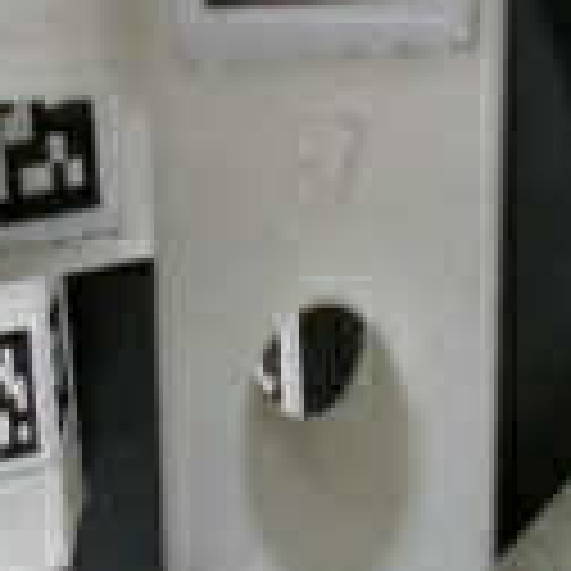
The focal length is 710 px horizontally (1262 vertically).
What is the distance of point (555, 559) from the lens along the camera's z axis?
0.735 ft

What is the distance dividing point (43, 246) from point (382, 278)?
0.237ft

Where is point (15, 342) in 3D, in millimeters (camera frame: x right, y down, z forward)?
(-73, 9, 192)

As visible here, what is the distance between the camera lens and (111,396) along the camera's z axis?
22.5 cm

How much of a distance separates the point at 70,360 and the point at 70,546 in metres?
0.03

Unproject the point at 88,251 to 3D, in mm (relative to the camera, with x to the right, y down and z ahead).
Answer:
(-33, -3, 120)

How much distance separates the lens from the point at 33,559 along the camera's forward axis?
19.9cm

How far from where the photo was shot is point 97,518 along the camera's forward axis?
0.751 ft

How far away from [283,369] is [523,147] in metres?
0.09

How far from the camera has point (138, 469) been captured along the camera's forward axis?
0.23 metres

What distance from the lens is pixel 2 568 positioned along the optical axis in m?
0.20

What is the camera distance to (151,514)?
9.07 inches

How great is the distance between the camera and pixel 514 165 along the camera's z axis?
0.746 feet

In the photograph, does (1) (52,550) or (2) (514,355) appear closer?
(1) (52,550)

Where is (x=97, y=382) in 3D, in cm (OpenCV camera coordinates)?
(-5.9, 1.7, 22.4)

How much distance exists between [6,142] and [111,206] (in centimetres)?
1.8

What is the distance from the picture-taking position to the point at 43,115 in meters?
0.12

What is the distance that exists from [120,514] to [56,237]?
12.0cm

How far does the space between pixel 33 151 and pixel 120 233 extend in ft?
0.05
